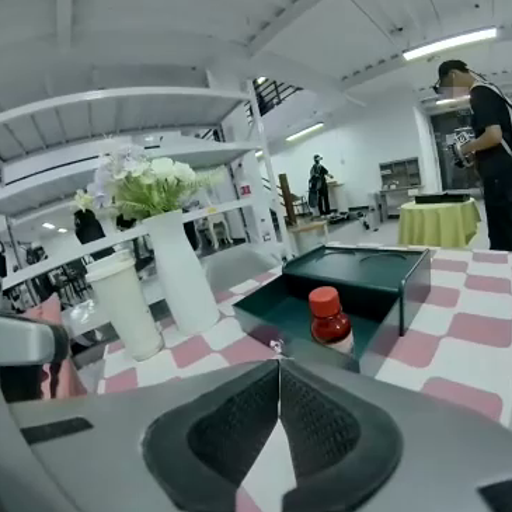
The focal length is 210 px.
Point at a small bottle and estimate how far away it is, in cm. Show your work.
Pixel: (331, 328)
Edges: (312, 322), (348, 319)
Size in pixels = √((348 − 312)² + (322 − 319)²) = 36 px
Physical size ≈ 3.8 cm
Distance from the camera = focal length × physical size ÷ size in pixels = 210 × 3.8 ÷ 36 = 22.2 cm
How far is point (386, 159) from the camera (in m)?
4.096
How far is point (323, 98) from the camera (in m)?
3.939
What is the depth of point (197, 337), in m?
0.380
